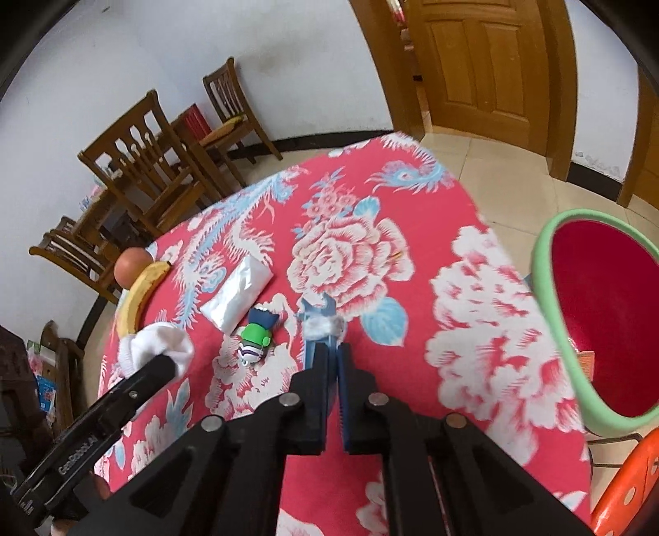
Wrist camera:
the point at column 438, row 347 distance from viewpoint = 15.2 cm
farther of the point at column 368, row 456 and the point at column 290, row 99 = The point at column 290, row 99
nearer to lens (the point at column 518, row 427 / the point at column 137, row 190) = The point at column 518, row 427
distance from the point at column 137, row 190 to the point at column 365, row 470 = 124.5 cm
the point at column 396, row 264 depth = 20.0 cm
camera range to the point at column 365, row 470 = 12.4 cm
